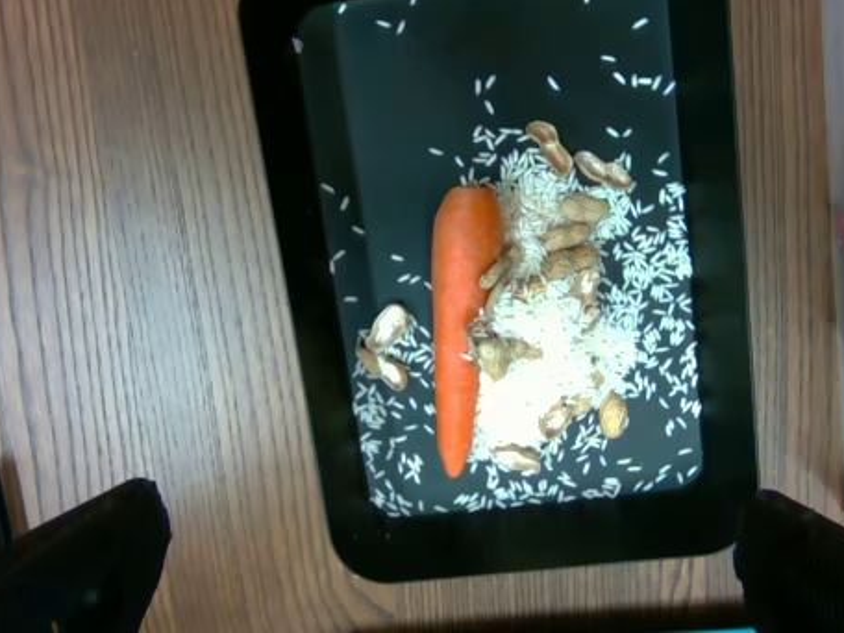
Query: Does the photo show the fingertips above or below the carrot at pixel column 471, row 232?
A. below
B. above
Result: A.
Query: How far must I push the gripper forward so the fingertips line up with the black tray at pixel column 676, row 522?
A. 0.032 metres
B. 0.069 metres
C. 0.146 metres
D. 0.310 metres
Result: C.
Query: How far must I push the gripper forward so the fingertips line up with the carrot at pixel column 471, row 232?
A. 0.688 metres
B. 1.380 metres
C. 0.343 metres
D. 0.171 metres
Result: D.
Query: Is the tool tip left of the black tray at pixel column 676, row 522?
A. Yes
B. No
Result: A.
